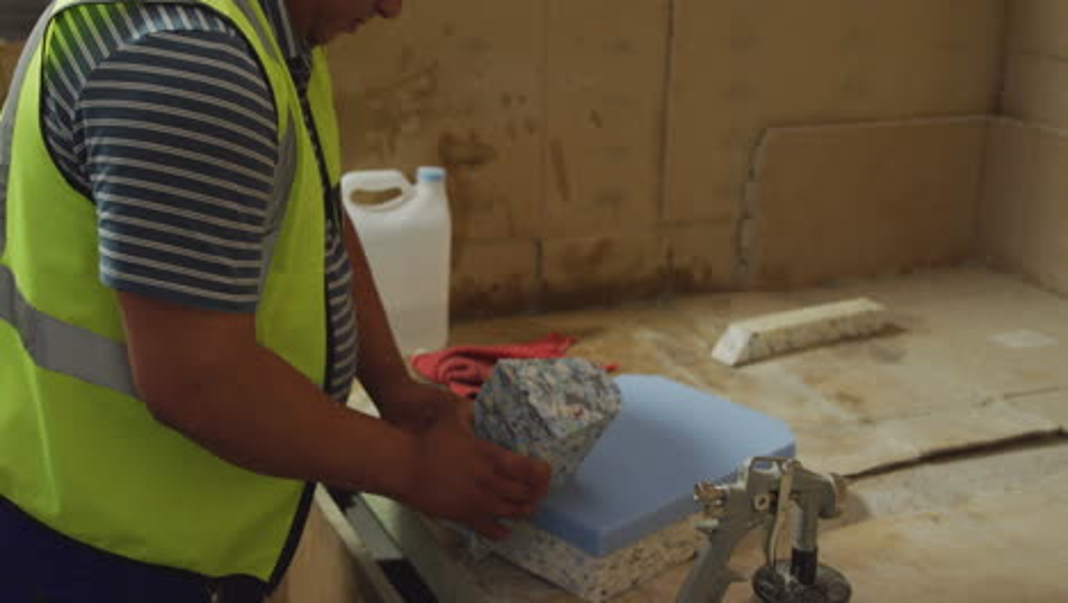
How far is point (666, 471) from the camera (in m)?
1.326
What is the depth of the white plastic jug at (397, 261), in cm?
192.1
